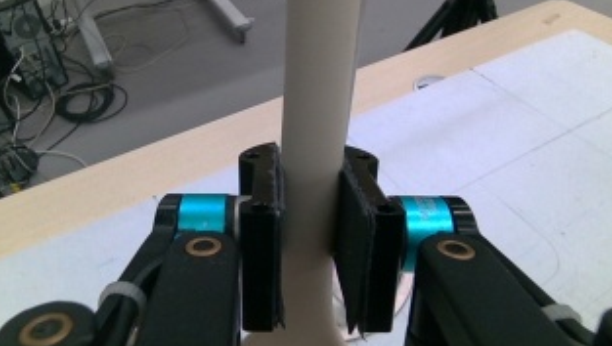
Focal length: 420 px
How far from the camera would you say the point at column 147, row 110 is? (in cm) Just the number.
142.0
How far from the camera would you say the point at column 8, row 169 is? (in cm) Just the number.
118.1
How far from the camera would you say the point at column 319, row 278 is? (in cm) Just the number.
9.9
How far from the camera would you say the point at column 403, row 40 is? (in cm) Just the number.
183.5
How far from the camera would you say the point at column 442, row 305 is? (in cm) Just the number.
6.5
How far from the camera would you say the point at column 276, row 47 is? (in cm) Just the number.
173.8
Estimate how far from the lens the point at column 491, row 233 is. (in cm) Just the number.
37.1
